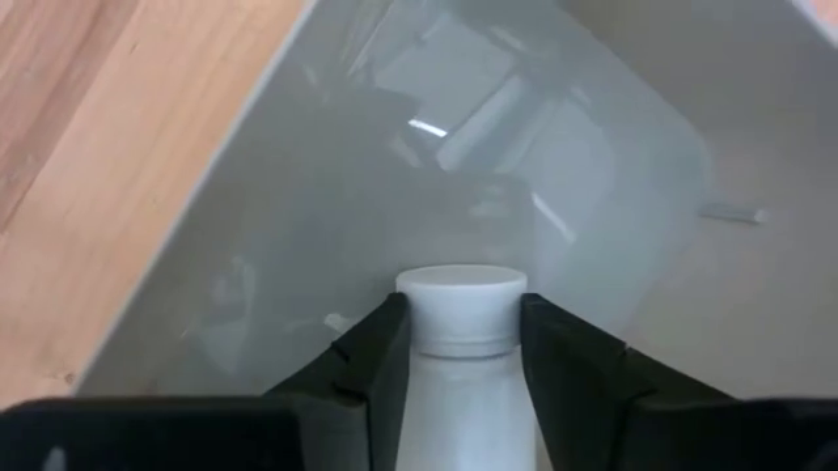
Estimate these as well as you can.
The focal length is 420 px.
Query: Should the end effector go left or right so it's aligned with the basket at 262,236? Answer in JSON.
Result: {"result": "left"}
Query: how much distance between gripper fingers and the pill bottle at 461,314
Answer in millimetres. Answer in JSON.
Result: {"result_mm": 13}
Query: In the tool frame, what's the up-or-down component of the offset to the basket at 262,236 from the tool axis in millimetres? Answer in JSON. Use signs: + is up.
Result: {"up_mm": 14}
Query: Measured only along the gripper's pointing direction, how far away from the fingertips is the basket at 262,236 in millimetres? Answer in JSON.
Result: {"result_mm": 17}
